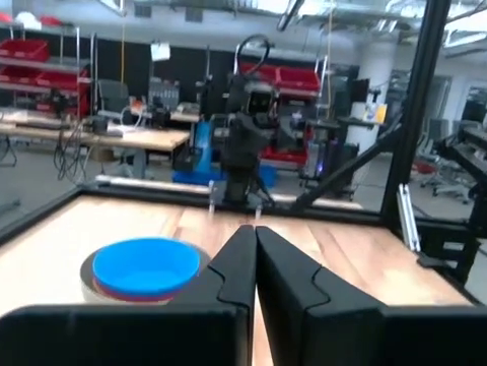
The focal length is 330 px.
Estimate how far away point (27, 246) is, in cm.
51.0
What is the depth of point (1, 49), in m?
4.25
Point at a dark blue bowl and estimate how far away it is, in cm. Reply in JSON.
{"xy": [145, 267], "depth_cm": 41.1}
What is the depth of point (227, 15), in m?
4.40
